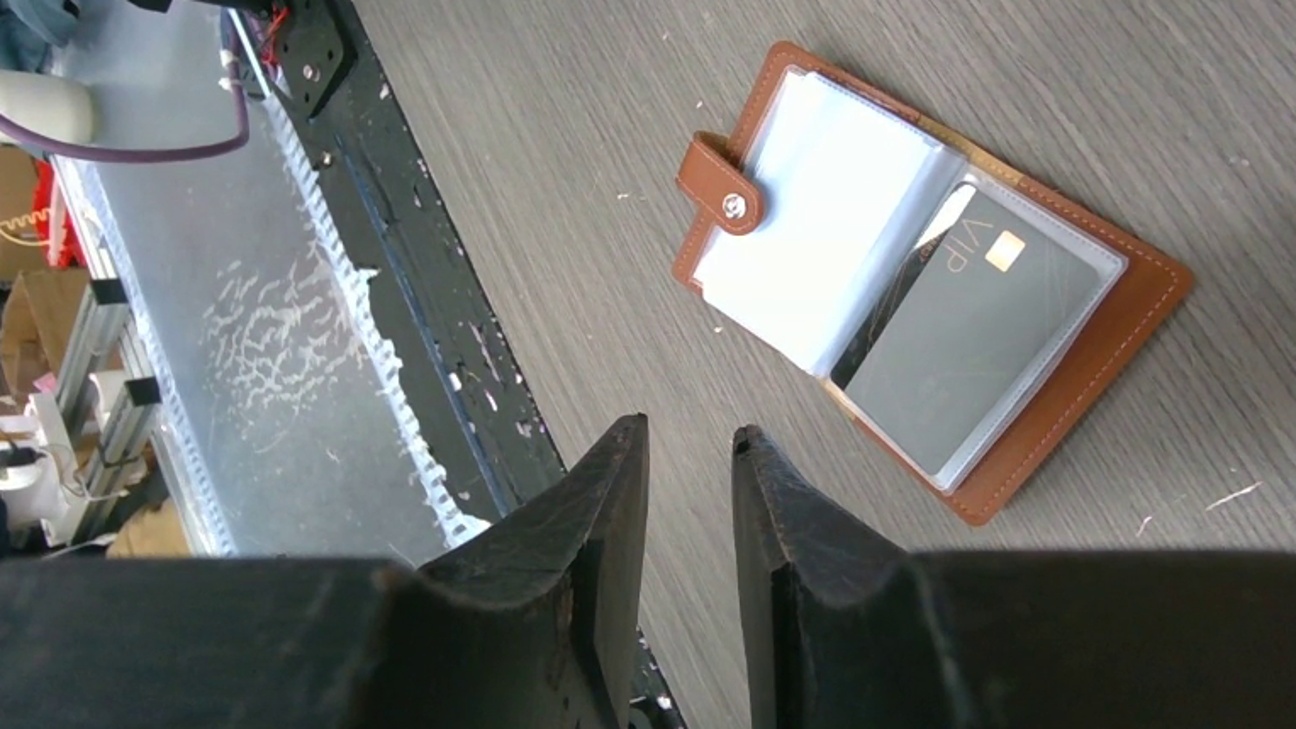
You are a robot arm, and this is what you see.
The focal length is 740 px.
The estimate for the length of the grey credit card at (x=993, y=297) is 91 millimeters.
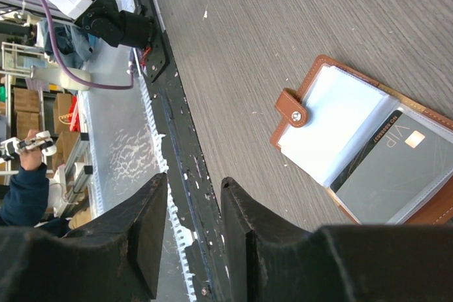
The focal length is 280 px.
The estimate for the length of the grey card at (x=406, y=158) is 85 millimeters.
